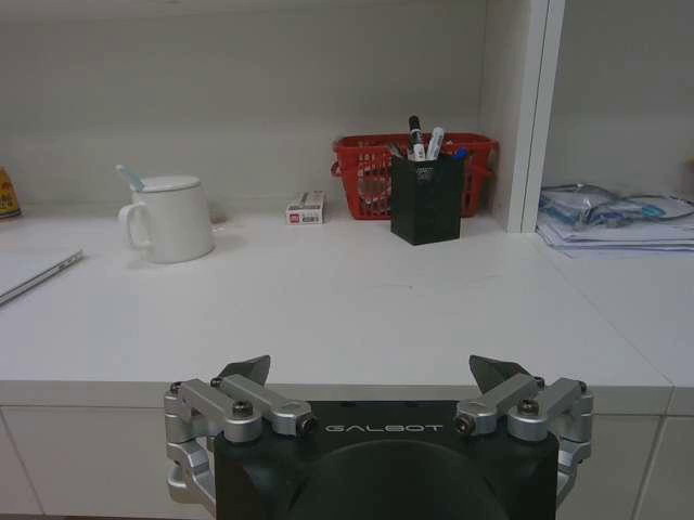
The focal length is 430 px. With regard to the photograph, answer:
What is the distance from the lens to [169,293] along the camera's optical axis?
449 mm

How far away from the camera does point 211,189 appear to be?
834 millimetres

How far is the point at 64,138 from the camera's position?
816mm

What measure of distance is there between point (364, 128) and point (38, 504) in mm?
682

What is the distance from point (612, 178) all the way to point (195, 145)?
782mm

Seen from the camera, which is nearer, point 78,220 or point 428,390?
point 428,390

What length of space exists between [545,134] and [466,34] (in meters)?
0.282

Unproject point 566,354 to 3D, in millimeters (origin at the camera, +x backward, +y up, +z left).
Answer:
(-322, -67, -164)

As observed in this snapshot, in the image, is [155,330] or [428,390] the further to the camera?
[155,330]

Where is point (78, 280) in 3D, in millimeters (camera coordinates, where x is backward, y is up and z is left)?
(-492, -16, 315)

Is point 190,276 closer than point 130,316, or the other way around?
point 130,316

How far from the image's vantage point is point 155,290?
1.496 ft

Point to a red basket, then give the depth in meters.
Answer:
(369, 174), 0.632 meters

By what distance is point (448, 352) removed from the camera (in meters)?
0.330

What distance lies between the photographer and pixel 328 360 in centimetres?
32.6

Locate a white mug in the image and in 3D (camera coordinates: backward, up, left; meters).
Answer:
[171,220], at (-0.512, 0.055, 0.214)

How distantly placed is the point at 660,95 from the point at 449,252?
1.753ft

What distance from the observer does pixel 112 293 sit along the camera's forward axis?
0.454 metres

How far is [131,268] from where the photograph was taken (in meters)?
0.519
